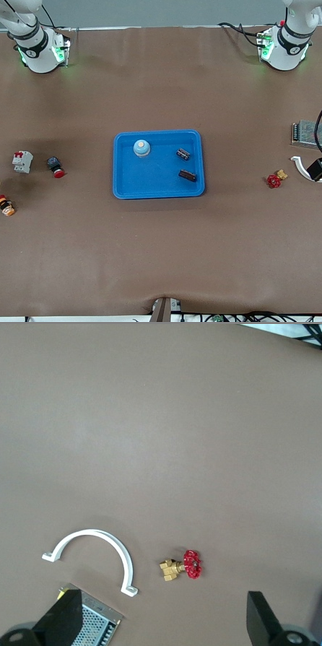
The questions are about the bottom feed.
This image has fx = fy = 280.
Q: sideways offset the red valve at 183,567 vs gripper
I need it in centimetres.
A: Right by 1.3 cm.
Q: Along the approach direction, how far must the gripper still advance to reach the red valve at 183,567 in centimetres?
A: About 34.1 cm.
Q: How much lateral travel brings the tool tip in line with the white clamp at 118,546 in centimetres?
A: Left by 11.0 cm.
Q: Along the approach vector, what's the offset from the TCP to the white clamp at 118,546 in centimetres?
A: About 36.1 cm.
